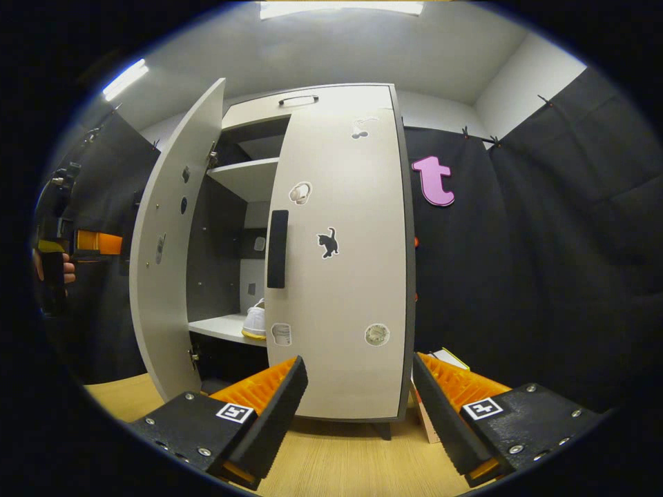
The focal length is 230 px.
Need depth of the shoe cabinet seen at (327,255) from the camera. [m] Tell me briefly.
Somewhere near 0.376 m.
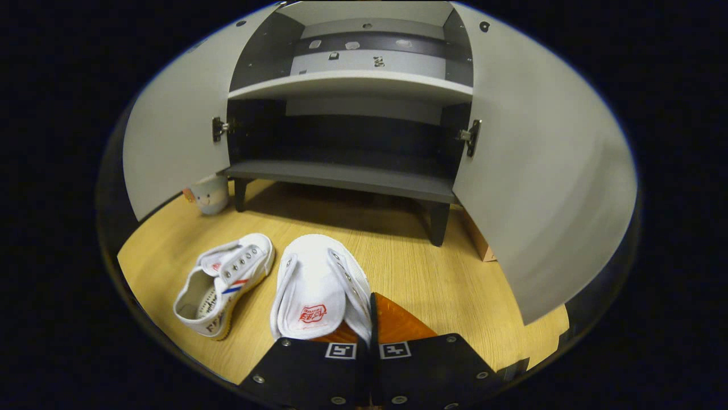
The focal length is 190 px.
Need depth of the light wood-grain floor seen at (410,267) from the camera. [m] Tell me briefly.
Somewhere near 0.301 m.
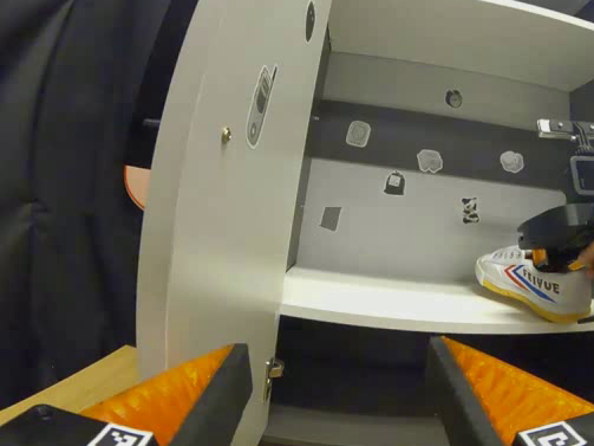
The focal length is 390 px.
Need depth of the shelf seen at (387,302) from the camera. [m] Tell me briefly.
Somewhere near 0.459 m.
